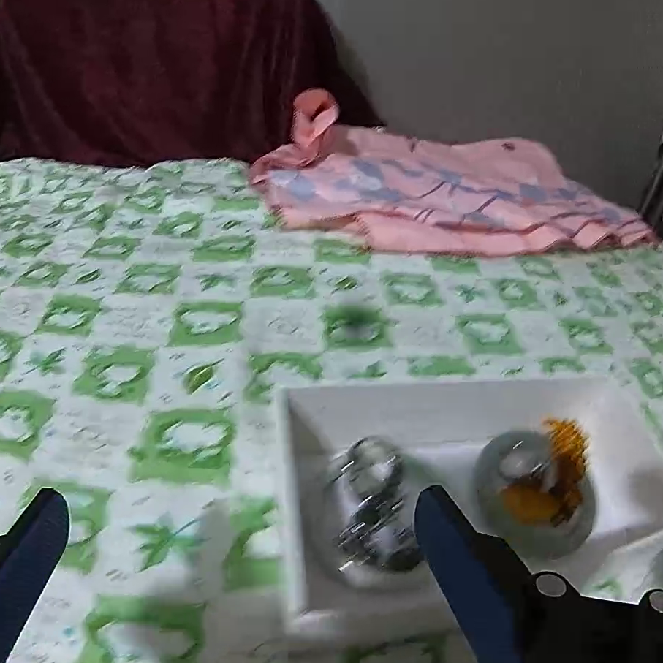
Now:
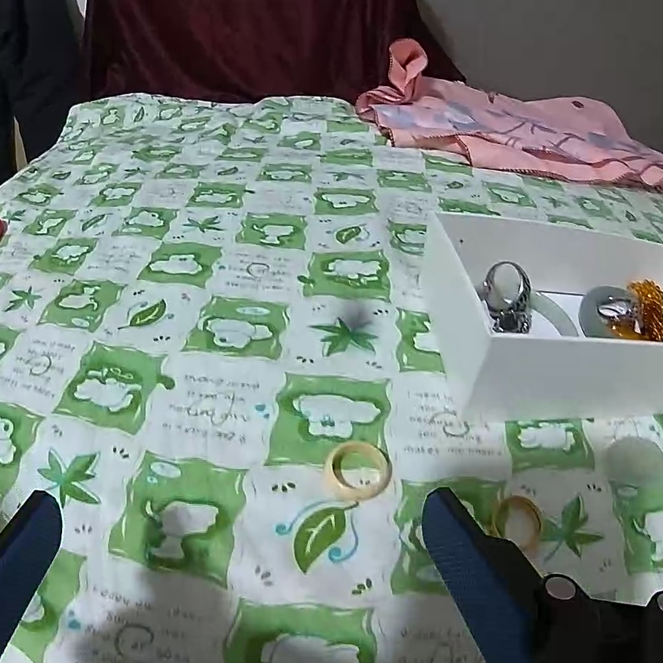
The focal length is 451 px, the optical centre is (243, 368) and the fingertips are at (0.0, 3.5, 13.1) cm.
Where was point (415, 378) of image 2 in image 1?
[241, 598]
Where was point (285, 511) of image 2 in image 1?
out of view
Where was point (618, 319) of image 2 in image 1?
[524, 480]
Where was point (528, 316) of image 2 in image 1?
[401, 497]
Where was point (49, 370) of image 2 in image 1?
out of view
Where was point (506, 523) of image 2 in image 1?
out of view
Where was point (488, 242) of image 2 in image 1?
[352, 409]
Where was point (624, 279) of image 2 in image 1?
[539, 417]
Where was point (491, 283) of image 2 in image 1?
[355, 462]
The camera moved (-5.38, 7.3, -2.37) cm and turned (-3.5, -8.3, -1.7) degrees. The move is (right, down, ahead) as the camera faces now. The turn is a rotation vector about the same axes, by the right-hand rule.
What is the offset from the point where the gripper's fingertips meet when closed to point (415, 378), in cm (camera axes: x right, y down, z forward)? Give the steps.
In image 1: (241, 598)
Lens distortion: too large to triangulate
Depth ≈ 18.0 cm
Right of the camera ≈ 7.3 cm
Down from the camera ≈ 0.4 cm
From the fingertips = (right, down, depth) - fingertips = (7.3, 0.4, 18.0) - (0.0, 3.5, 13.1) = (7.3, -3.1, 4.9) cm
Would the fingertips close on that exact spot? no
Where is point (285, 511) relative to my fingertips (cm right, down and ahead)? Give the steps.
In image 1: out of view, so can't triangulate
Depth ≈ 14.5 cm
Right of the camera ≈ 1.4 cm
Down from the camera ≈ 4.8 cm
From the fingertips = (right, down, depth) - fingertips = (1.4, 4.8, 14.5) - (0.0, 3.5, 13.1) = (1.4, 1.3, 1.4) cm
Would the fingertips close on that exact spot? maybe
